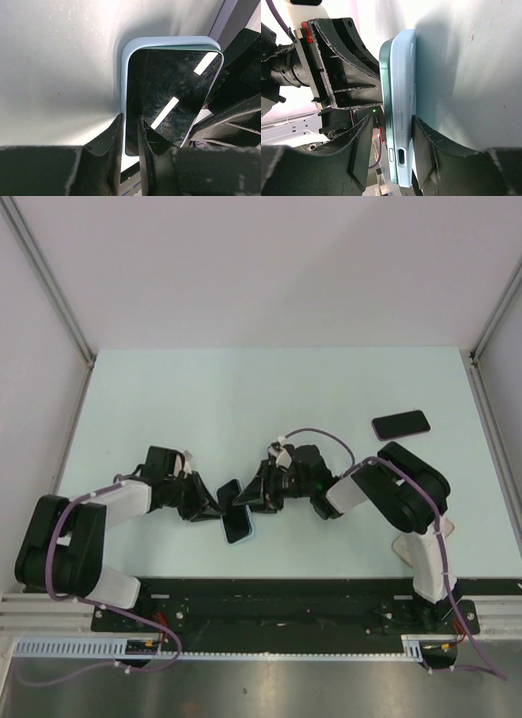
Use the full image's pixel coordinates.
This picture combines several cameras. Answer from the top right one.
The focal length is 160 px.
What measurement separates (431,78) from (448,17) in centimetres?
5.3

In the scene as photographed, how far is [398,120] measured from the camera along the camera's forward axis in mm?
130

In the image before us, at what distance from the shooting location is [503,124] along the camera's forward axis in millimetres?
81

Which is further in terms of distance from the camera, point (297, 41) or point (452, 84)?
point (297, 41)

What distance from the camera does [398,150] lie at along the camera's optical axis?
141 millimetres

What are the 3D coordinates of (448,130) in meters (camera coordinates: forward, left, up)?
(0.133, -0.046, -0.026)

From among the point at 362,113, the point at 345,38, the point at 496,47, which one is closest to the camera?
the point at 496,47

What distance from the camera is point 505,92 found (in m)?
0.076

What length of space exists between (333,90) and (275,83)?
124 mm

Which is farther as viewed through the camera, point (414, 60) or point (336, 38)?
point (336, 38)

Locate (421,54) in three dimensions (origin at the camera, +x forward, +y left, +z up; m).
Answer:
(0.154, -0.027, 0.042)

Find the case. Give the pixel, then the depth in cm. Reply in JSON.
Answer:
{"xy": [404, 81], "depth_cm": 11.8}

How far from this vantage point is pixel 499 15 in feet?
0.234

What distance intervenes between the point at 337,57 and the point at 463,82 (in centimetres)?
13.5

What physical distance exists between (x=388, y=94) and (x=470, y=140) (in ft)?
0.226

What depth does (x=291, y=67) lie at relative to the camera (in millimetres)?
202

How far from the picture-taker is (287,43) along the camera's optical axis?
528mm

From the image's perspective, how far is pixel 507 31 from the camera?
70 millimetres
